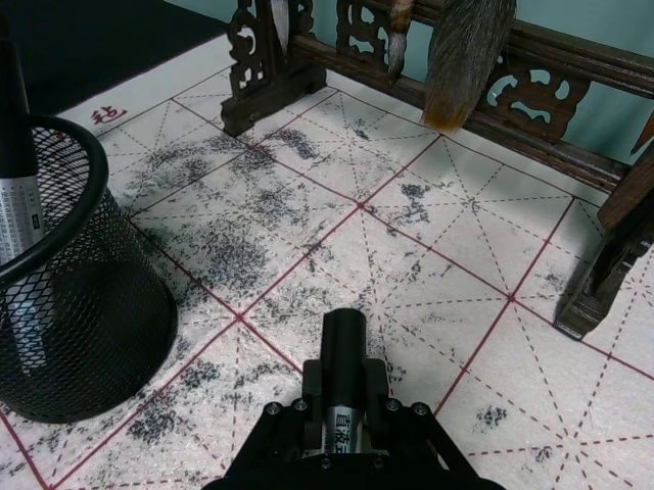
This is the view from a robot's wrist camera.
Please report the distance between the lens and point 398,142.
Approximately 11.5 inches.
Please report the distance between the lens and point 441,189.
Approximately 10.3 inches.
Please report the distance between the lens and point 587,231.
Approximately 9.4 inches.
